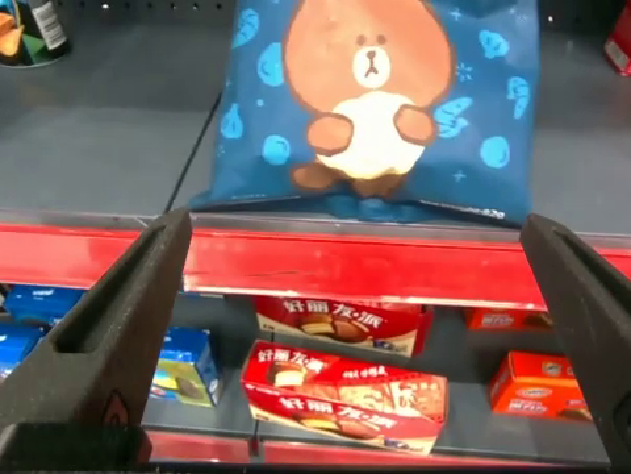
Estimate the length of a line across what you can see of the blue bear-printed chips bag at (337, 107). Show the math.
Physical span: about 16.9 cm
Edges: (220, 105), (532, 112)
Span in pixels = sqrt((532 - 220)^2 + (112 - 105)^2) = 312 px
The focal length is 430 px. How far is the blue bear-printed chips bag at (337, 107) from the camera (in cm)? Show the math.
Depth = focal length * physical span / span in pixels = 430 * 16.9 / 312 = 23.3 cm
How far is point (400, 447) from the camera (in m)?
0.549
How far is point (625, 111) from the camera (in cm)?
34.3
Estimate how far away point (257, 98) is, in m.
0.222
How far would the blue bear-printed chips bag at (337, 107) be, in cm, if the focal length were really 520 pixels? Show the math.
Depth = focal length * physical span / span in pixels = 520 * 16.9 / 312 = 28.2 cm
